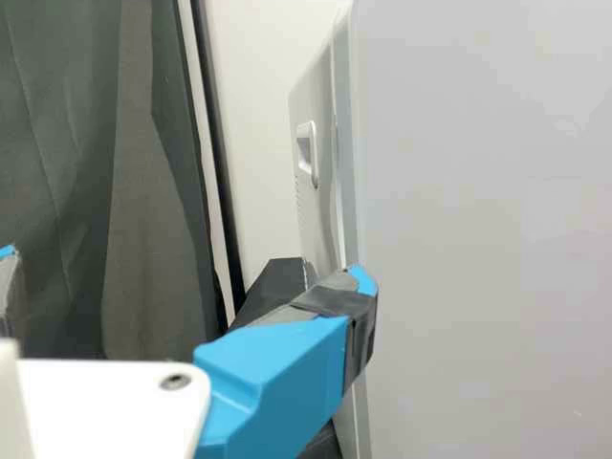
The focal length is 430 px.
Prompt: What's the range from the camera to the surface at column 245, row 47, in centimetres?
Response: 76.1 centimetres.

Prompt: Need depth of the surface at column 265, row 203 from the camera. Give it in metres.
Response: 0.807 metres.

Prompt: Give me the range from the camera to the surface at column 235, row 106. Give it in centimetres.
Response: 78.4 centimetres.

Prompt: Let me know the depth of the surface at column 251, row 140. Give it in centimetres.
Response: 78.9 centimetres.

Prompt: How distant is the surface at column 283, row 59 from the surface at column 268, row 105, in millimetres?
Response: 82 millimetres.

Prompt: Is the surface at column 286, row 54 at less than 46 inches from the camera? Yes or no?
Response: Yes.

